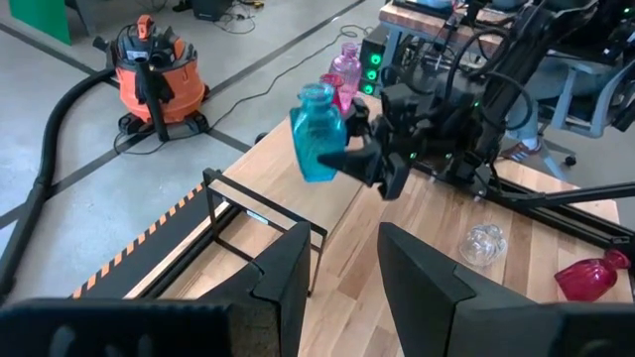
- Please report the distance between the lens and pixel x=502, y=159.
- ~0.85 meters
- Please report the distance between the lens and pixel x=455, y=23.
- ~1.47 meters
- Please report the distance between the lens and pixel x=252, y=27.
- ~3.34 meters
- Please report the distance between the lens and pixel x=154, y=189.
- ~1.71 meters
